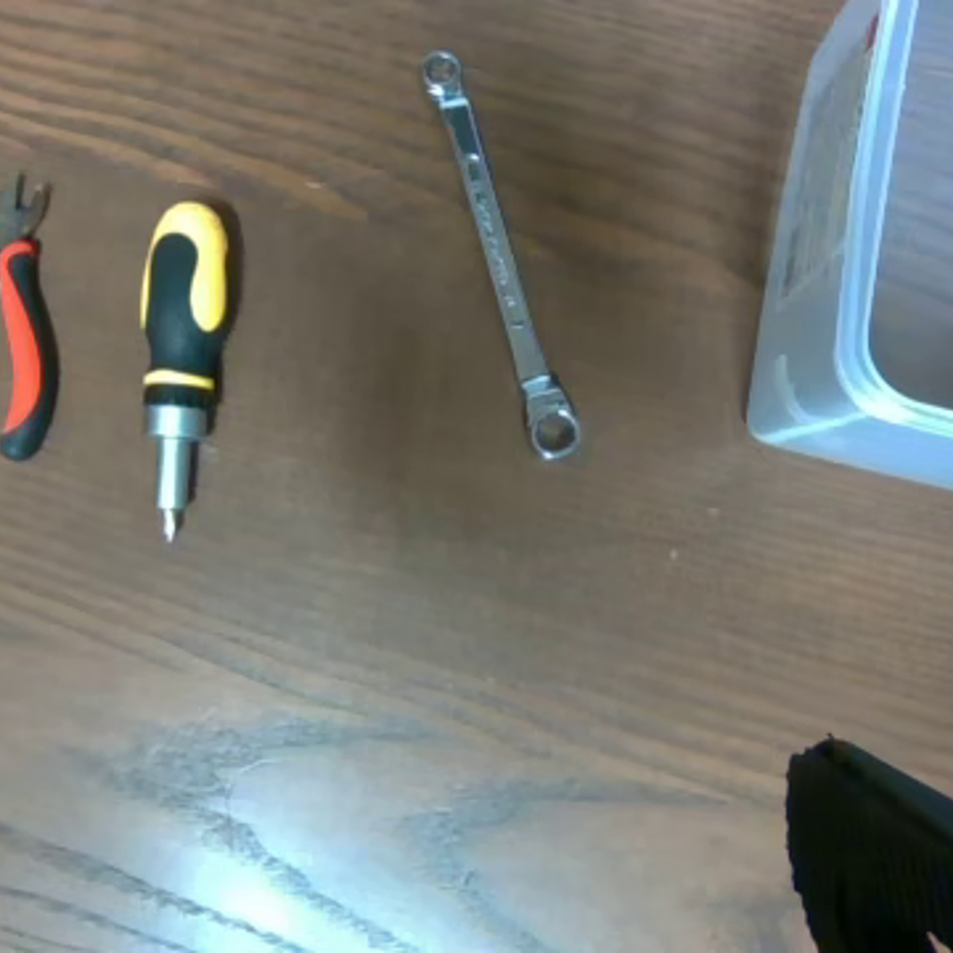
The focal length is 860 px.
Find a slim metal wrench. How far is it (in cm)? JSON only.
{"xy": [554, 424], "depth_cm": 31.6}
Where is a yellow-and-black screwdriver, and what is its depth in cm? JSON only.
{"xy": [183, 313], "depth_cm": 30.0}
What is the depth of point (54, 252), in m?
0.332
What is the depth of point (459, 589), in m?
0.309
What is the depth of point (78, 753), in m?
0.304
